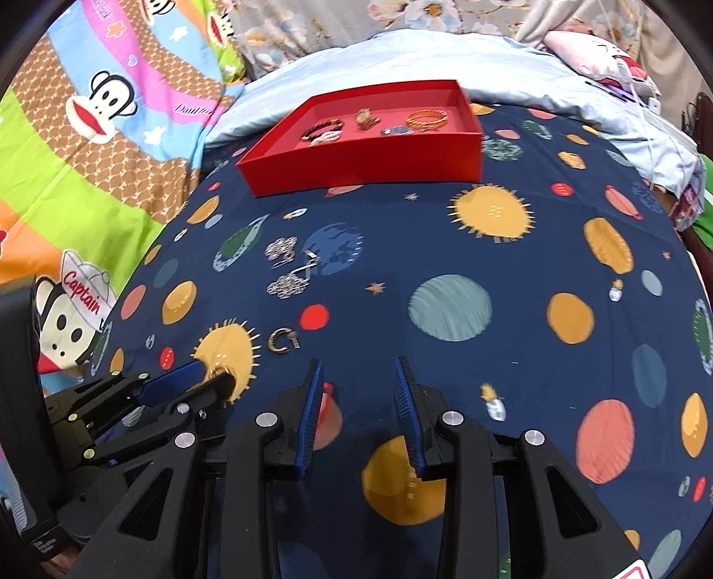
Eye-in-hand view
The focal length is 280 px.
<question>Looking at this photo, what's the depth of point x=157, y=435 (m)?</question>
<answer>0.088</answer>
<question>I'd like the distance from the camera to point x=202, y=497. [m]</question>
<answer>0.049</answer>
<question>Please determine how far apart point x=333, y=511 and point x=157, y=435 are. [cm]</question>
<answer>9.3</answer>
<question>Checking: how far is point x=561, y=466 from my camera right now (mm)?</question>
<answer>49</answer>
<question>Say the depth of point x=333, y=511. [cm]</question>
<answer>11.0</answer>
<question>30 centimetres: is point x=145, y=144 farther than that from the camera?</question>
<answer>yes</answer>
